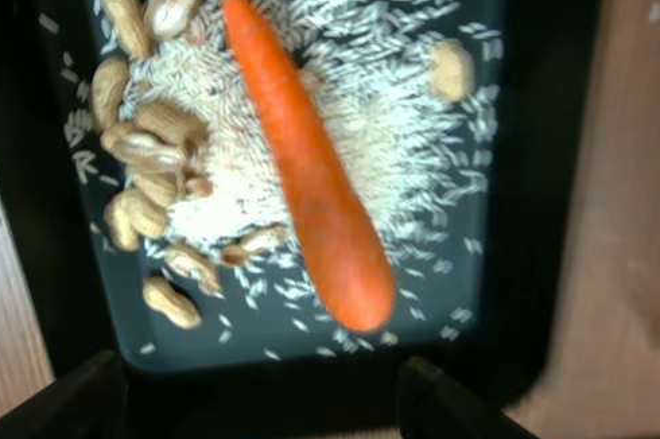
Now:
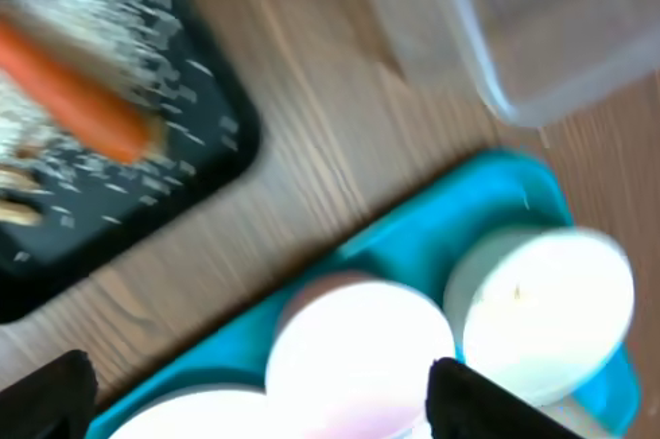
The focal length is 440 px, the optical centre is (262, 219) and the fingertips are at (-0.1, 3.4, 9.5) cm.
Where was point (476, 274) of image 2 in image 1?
out of view
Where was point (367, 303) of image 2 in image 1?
out of view
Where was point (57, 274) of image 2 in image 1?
[176, 385]
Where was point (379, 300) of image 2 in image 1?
out of view
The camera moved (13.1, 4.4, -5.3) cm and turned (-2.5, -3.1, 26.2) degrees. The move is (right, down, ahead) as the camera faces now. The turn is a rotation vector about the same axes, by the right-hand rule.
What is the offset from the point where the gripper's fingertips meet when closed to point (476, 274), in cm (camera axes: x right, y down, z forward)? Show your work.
Same point in image 1: out of view, so can't triangulate
Depth ≈ 28.1 cm
Right of the camera = (x − centre x) × depth / focal length = (476 − 262) × 28.1 / 440 = 13.7 cm
Down from the camera = (y − centre y) × depth / focal length = (274 − 219) × 28.1 / 440 = 3.5 cm
From the fingertips = (right, down, depth) − fingertips = (13.7, 3.5, 28.1) − (-0.1, 3.4, 9.5) = (13.8, 0.1, 18.6) cm
Would closing now pinch that exact spot? no
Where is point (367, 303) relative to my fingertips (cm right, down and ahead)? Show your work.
Same point in image 1: out of view, so can't triangulate
Depth ≈ 25.6 cm
Right of the camera = (x − centre x) × depth / focal length = (367 − 262) × 25.6 / 440 = 6.1 cm
Down from the camera = (y − centre y) × depth / focal length = (303 − 219) × 25.6 / 440 = 4.9 cm
From the fingertips = (right, down, depth) − fingertips = (6.1, 4.9, 25.6) − (-0.1, 3.4, 9.5) = (6.2, 1.5, 16.1) cm
Would closing now pinch that exact spot? no
